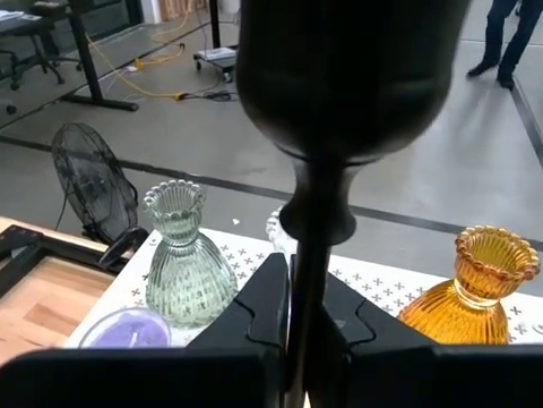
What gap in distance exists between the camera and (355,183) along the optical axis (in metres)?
2.13

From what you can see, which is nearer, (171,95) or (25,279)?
(25,279)

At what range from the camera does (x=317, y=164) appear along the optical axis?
66 mm

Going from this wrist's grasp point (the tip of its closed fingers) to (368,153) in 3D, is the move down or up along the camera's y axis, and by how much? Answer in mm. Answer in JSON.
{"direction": "up", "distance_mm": 27}

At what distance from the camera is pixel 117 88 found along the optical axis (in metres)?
3.15

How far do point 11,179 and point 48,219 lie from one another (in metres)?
0.53

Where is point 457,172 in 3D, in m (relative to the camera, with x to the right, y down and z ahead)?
(1.095, -0.183, 2.197)

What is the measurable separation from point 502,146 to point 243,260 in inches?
103.75

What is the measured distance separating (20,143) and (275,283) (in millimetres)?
2952

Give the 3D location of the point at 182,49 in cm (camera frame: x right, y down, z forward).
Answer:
(-98.4, -170.3, 400.0)

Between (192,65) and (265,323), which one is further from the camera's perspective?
(192,65)

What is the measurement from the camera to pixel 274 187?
2.10 meters

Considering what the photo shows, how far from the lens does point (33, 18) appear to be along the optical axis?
202.9 cm

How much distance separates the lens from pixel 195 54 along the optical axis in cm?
345.1

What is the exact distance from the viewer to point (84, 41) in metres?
2.58

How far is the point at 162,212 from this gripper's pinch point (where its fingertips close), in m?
0.13

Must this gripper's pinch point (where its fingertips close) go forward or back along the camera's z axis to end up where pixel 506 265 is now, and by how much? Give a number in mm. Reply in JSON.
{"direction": "forward", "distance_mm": 85}

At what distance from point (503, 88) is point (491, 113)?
562 millimetres

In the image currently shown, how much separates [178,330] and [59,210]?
1.94m

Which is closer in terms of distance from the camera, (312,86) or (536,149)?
(312,86)

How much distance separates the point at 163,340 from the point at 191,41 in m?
4.51

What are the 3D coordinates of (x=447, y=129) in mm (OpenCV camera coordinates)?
(1227, -518, 2603)

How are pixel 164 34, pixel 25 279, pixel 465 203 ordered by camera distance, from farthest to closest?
pixel 164 34, pixel 465 203, pixel 25 279

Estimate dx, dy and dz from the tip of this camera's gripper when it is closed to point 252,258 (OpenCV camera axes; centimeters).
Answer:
(-2.3, 2.7, 20.0)

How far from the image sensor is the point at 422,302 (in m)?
0.24

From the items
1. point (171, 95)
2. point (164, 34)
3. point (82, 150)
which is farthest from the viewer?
point (164, 34)

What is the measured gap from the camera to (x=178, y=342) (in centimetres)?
24.8
